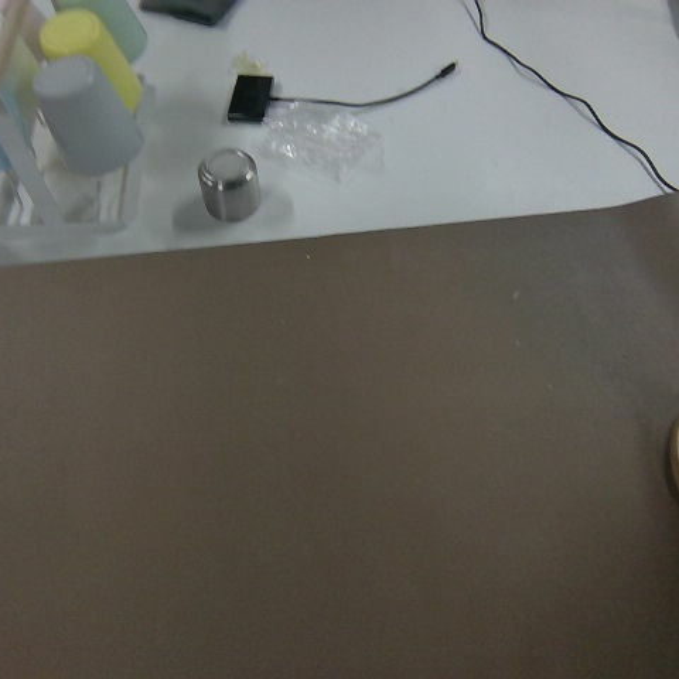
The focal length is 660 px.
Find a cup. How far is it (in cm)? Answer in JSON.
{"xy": [95, 133], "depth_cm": 59.0}
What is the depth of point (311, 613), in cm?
39.8
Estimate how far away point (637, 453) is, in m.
0.448
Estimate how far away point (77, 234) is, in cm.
64.1
